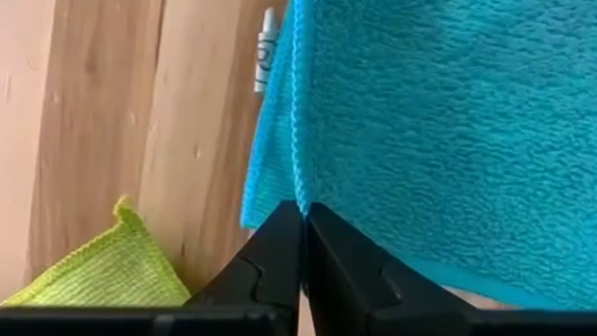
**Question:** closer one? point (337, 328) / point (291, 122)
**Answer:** point (337, 328)

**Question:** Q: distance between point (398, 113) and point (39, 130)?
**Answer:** 0.135 meters

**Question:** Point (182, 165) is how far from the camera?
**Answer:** 0.157 meters

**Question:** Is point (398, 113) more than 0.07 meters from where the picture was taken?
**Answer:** yes

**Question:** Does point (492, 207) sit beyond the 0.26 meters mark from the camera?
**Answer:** no

